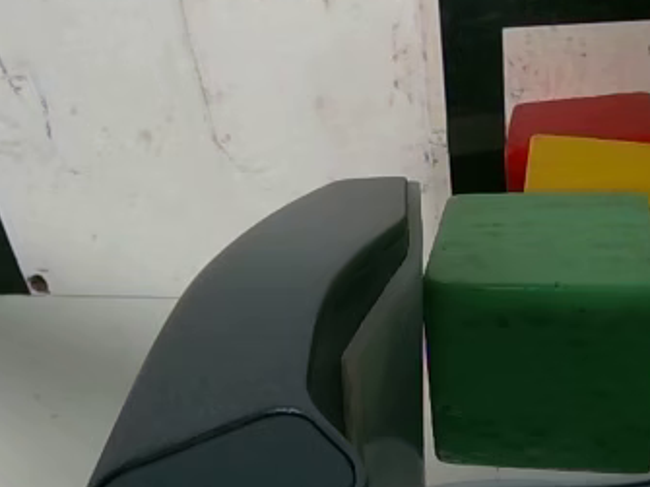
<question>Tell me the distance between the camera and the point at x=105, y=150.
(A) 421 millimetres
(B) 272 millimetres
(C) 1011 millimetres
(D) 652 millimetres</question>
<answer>B</answer>
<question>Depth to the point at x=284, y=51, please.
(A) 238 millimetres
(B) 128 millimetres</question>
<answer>A</answer>
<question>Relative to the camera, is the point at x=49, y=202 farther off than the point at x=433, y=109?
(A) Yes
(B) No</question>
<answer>A</answer>
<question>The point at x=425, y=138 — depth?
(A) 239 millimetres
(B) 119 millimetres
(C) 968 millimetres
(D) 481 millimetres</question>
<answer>A</answer>
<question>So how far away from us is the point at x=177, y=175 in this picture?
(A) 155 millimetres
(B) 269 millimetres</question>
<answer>B</answer>
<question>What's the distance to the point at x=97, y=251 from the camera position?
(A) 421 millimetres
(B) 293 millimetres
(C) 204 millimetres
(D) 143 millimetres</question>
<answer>B</answer>
